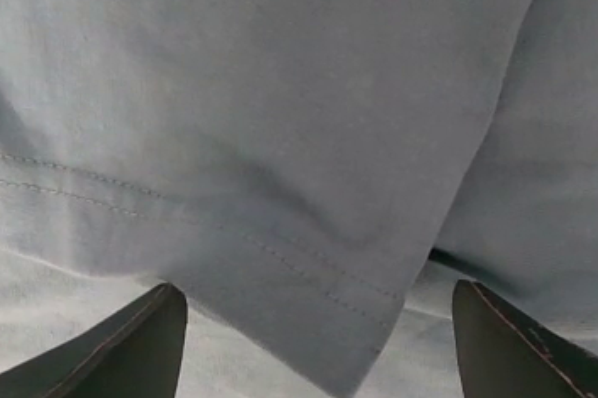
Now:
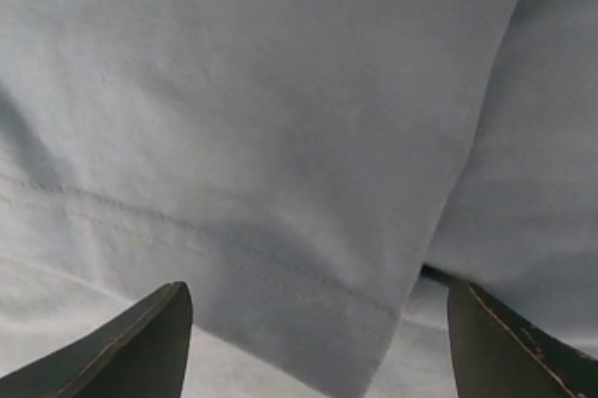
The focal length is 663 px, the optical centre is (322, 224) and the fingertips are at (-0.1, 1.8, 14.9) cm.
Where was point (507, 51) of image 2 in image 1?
[536, 14]
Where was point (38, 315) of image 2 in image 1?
[7, 303]
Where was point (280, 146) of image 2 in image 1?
[281, 116]
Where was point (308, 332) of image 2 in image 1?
[304, 315]
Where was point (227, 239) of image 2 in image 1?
[220, 213]
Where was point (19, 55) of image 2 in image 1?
out of view
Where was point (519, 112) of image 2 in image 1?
[545, 83]
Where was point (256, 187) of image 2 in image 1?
[253, 159]
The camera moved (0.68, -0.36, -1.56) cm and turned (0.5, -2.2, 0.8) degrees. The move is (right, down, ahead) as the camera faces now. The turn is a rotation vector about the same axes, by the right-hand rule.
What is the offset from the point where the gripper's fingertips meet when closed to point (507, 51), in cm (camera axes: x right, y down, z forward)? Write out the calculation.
Same point in image 1: (536, 14)
Lens distortion: small
With the camera's turn undone = (536, 14) rotated by (-0.5, 2.2, -0.8) degrees = (561, 14)
Parallax in x = 561 - 507 = 54 px
Pixels from centre = 561 - 322 = 239 px
Depth = (focal length * move right - pixels from centre * move ahead) / parallax = (663 * 0.68 - 239 * (-1.56)) / 54 = (450.84 - (-372.84)) / 54 = 823.68 / 54 = 15.3 cm
Right of the camera = (x - centre x) * depth / focal length = (507 - 322) * 15.3 / 663 = 4.3 cm
Down from the camera = (y - centre y) * depth / focal length = (51 - 224) * 15.3 / 663 = -4.0 cm
From the fingertips = (right, down, depth) - fingertips = (4.3, -4.0, 15.3) - (-0.1, 1.8, 14.9) = (4.4, -5.8, 0.4) cm
Would closing now pinch that exact spot? no
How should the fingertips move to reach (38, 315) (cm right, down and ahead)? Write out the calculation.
Same point in image 1: (7, 303)
Lens distortion: small
With the camera's turn undone = (7, 303) rotated by (-0.5, 2.2, -0.8) degrees = (38, 312)
Parallax in y = 312 - 315 = -3 px, too small to triangulate
Depth by eye ~ 24.8 cm
Right of the camera = (x - centre x) * depth / focal length = (38 - 322) * 24.8 / 663 = -10.6 cm
Down from the camera = (y - centre y) * depth / focal length = (315 - 224) * 24.8 / 663 = 3.4 cm
From the fingertips = (right, down, depth) - fingertips = (-10.6, 3.4, 24.8) - (-0.1, 1.8, 14.9) = (-10.5, 1.6, 9.9) cm
Would closing now pinch that exact spot? no
